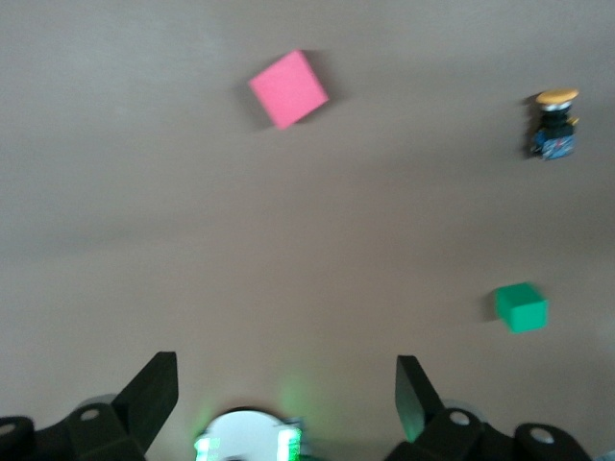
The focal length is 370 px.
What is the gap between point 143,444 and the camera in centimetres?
12.9

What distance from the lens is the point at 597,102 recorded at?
46.0 centimetres

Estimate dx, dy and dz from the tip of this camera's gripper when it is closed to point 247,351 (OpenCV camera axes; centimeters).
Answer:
(-9.4, 13.0, 45.0)

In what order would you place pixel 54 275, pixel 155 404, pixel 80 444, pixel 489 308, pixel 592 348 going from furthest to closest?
1. pixel 592 348
2. pixel 489 308
3. pixel 54 275
4. pixel 155 404
5. pixel 80 444

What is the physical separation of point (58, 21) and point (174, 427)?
661mm

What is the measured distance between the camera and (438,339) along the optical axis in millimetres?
615

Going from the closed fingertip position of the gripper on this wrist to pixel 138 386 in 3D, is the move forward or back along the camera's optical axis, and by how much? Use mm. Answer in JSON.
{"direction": "back", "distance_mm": 44}

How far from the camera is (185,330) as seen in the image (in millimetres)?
594

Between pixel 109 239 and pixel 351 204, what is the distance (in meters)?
0.343

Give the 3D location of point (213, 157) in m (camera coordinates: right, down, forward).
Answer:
(-0.124, -0.098, 0.476)

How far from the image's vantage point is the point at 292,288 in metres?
0.564

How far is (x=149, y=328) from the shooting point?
59.0 cm

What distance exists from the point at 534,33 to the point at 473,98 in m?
0.092

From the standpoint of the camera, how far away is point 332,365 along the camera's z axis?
0.633 metres

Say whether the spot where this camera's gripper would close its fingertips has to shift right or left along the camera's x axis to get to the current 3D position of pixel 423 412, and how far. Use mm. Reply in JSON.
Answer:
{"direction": "right", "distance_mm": 45}

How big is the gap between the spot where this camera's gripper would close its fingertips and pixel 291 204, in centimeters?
35.7

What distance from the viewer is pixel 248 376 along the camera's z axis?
639 millimetres

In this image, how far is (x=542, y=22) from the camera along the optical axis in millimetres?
420

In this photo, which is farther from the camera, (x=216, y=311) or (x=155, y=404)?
(x=216, y=311)

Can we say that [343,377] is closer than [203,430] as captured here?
Yes

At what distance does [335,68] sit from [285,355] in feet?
1.457

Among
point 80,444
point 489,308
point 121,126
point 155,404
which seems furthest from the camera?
point 489,308

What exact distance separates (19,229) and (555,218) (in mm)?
752

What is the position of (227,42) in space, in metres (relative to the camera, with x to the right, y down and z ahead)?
(-0.094, -0.218, 0.419)

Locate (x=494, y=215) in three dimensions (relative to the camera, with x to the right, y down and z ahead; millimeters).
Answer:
(258, -27, 521)

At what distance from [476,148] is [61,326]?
2.191 ft

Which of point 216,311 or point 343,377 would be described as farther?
point 343,377
